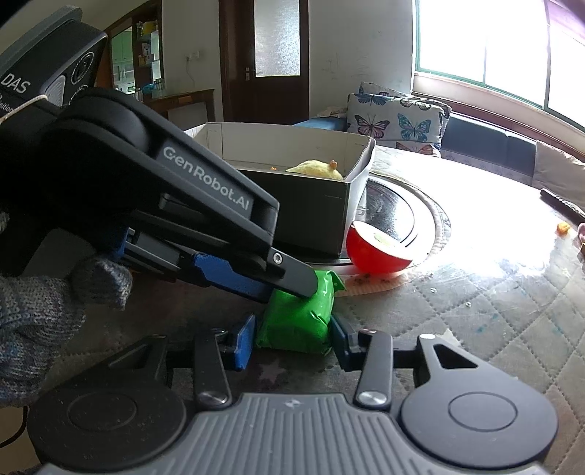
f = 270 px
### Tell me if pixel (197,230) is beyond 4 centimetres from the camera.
Yes.

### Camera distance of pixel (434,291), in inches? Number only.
7.7

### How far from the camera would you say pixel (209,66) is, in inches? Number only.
80.7

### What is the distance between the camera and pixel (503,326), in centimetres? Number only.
16.0

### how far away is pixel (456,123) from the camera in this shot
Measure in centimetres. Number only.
139.2

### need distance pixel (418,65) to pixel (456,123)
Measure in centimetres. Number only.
101.0

